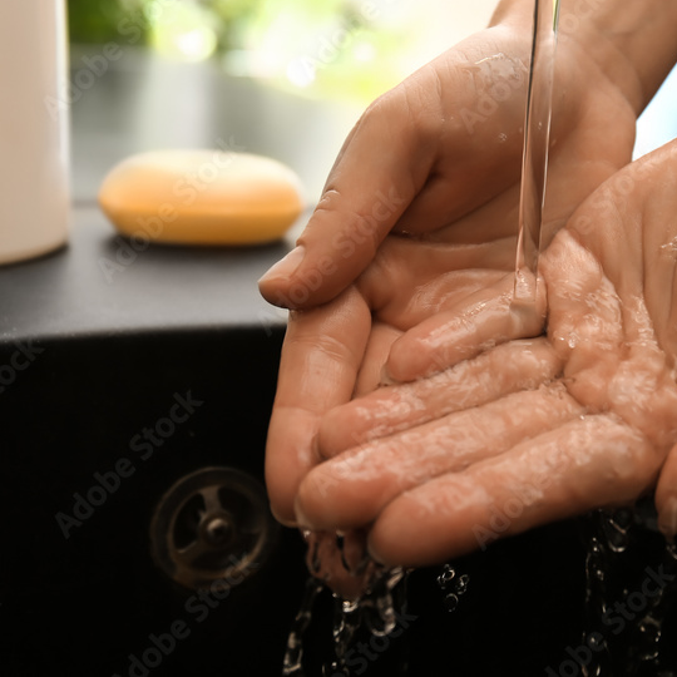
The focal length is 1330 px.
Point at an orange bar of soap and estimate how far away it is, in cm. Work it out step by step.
Pixel: (201, 197)
Edge pixels: (98, 194), (301, 199)
Size in pixels = √((301 − 98)² + (199 − 194)²) = 203 px
True size ≈ 8.0 cm
Distance = focal length × true size / size in pixels = 1330 × 8.0 / 203 = 52.4 cm
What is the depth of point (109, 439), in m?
0.437
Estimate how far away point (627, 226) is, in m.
0.451
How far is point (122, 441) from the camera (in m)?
0.439
